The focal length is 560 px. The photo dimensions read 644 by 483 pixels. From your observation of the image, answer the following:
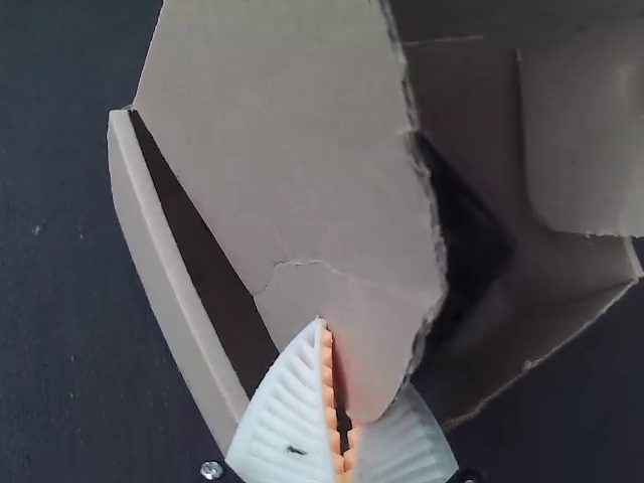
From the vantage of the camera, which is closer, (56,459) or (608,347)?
(56,459)

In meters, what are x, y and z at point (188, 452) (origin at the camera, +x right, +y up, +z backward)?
(-0.065, -0.083, -0.207)

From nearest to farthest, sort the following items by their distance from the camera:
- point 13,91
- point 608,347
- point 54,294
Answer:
1. point 54,294
2. point 13,91
3. point 608,347

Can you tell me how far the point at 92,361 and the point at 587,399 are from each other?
0.844ft

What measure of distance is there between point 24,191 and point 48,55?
3.53 inches

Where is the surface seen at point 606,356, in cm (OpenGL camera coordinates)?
(15.5, -6.3, -29.4)

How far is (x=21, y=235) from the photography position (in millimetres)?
215

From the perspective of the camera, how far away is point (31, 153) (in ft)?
0.758

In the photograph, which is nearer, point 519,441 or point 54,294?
point 54,294

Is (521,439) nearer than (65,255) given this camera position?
No

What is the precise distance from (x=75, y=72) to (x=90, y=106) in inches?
1.07

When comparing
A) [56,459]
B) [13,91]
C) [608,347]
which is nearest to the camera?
[56,459]

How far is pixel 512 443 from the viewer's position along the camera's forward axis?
0.838ft

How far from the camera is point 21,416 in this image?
18.6 cm

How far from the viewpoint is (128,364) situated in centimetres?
21.3

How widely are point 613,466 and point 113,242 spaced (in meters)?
0.296

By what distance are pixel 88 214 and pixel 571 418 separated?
0.270 metres

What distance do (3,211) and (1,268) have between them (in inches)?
1.13

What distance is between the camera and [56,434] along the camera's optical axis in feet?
0.621

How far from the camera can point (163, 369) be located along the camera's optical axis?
0.712 ft

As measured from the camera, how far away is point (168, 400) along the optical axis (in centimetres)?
21.3

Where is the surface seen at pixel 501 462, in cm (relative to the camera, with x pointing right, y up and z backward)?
(7.7, -10.5, -25.0)

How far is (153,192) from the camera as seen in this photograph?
159 millimetres
